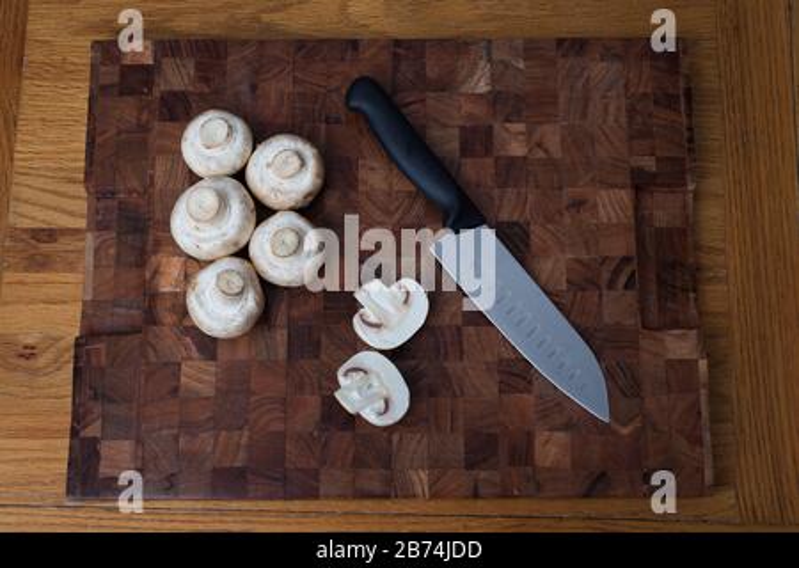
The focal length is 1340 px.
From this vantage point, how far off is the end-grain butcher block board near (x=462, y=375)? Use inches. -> 37.2 inches
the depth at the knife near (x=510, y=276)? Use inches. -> 37.3 inches
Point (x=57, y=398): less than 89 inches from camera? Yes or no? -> yes
